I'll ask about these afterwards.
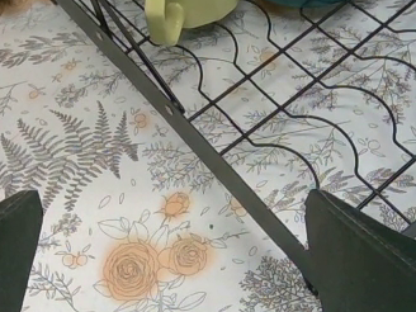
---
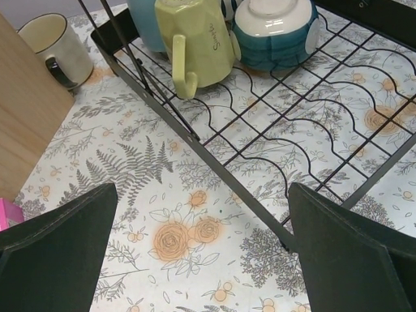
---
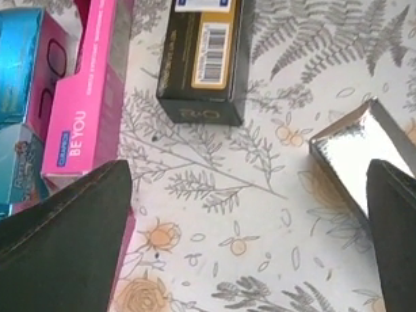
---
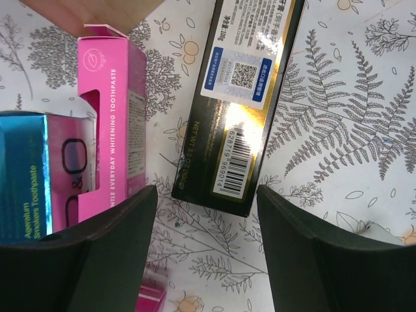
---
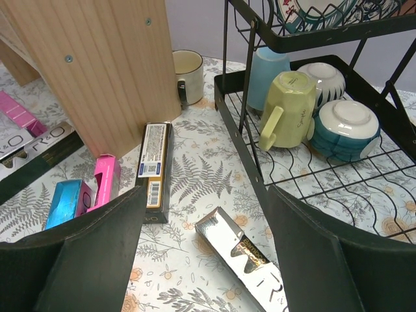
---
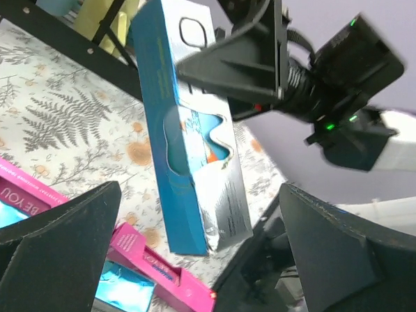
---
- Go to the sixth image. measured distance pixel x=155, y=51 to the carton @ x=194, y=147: 7.8 cm
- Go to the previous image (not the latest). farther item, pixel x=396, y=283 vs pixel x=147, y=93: pixel x=147, y=93
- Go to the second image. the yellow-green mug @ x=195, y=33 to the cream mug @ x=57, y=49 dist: 21.9 cm
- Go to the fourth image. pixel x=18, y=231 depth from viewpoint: 15.1 cm
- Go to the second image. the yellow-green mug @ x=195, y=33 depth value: 34.9 cm
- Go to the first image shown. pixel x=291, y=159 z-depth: 36.8 cm
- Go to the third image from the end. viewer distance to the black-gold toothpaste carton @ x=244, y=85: 14.1 cm
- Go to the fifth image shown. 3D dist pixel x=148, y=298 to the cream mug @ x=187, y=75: 38.4 cm
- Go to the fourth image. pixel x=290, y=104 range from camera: 17.9 cm
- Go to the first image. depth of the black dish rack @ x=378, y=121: 37.1 cm
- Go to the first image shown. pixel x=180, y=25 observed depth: 38.6 cm
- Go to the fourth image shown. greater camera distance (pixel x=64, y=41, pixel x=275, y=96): pixel x=64, y=41
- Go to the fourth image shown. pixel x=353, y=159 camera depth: 17.8 cm
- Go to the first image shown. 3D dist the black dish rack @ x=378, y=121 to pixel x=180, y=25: 16.5 cm
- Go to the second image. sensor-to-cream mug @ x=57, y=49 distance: 44.0 cm
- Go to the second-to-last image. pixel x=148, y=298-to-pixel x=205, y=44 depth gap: 33.3 cm
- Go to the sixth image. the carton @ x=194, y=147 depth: 19.1 cm
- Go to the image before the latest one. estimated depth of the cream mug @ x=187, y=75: 49.5 cm
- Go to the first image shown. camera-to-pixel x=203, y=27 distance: 43.3 cm
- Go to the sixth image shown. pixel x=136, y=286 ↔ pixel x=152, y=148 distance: 17.1 cm
